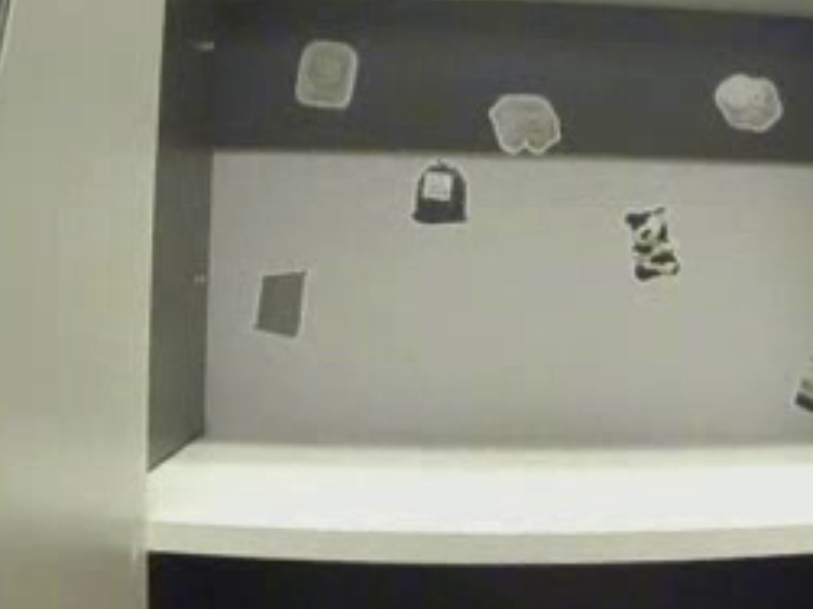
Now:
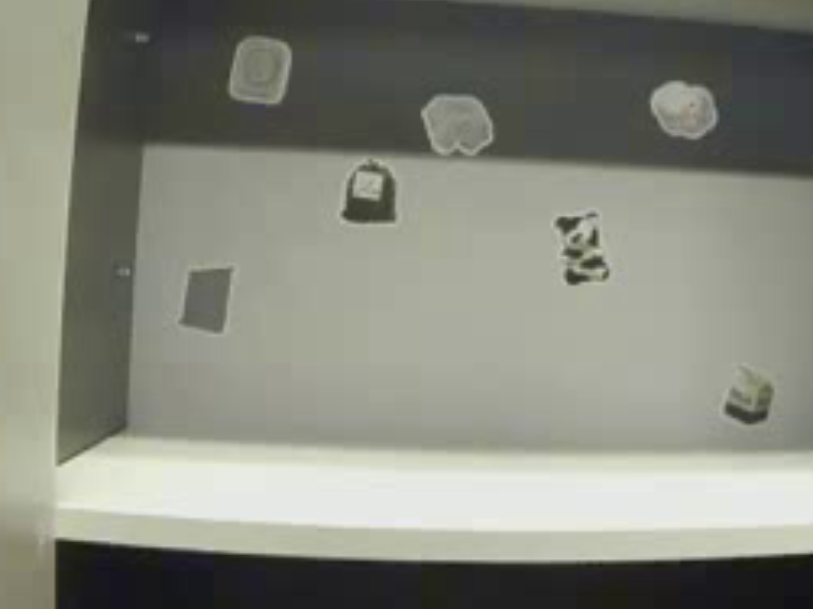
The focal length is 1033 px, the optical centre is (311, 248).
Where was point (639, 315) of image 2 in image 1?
[709, 310]
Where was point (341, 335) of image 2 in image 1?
[416, 336]
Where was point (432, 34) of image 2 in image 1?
[496, 33]
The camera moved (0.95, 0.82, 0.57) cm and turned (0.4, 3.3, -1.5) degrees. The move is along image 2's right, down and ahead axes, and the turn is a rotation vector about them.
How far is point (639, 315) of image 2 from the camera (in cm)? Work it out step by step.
In image 1: (709, 310)
Lens distortion: too large to triangulate
Depth by eye: about 69.5 cm
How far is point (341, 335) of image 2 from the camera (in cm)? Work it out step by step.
In image 1: (416, 336)
Lens distortion: too large to triangulate
Depth by eye: about 69.7 cm
